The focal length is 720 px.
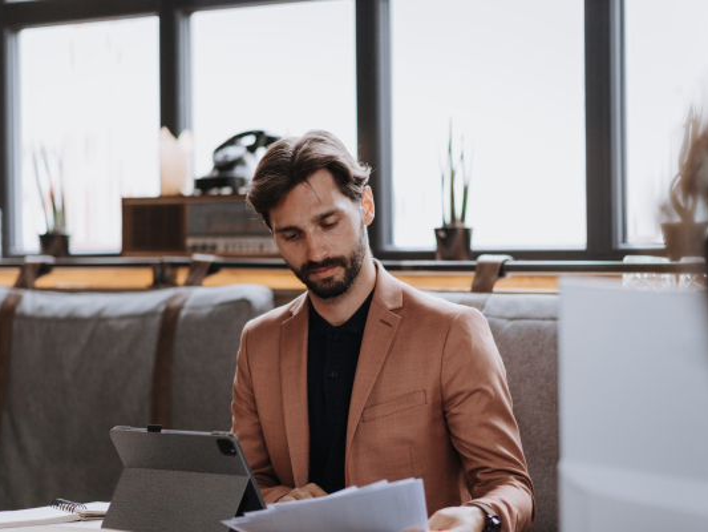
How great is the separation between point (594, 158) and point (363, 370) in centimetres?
144

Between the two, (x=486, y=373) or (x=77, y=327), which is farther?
(x=77, y=327)

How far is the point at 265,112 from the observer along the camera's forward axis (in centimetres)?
324

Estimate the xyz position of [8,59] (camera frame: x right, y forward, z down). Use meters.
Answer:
(-1.81, 3.79, -1.08)

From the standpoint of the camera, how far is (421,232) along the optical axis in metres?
2.92

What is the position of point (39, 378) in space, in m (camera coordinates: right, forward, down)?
(-1.13, 2.60, 0.40)

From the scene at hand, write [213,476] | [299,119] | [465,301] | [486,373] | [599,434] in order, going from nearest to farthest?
1. [599,434]
2. [213,476]
3. [486,373]
4. [465,301]
5. [299,119]

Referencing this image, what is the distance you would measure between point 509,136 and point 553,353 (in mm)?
1115

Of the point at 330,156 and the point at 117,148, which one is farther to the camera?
the point at 117,148

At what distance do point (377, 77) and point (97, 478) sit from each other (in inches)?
72.6

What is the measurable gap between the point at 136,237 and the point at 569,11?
6.51 feet

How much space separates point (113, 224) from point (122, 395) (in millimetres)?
1377

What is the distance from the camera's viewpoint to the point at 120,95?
142 inches

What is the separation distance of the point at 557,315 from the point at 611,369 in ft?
5.20

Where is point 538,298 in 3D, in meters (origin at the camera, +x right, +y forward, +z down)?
(0.53, 2.04, 0.09)

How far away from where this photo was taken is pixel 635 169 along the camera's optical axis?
2530mm

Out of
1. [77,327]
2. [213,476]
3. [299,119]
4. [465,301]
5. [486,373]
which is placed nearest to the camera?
[213,476]

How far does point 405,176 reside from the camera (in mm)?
2961

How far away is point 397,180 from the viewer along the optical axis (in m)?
2.99

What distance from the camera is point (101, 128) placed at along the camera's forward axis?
3622 mm

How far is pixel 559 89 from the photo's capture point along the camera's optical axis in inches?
104

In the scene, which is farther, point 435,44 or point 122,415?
point 435,44

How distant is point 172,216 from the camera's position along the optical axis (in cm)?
303
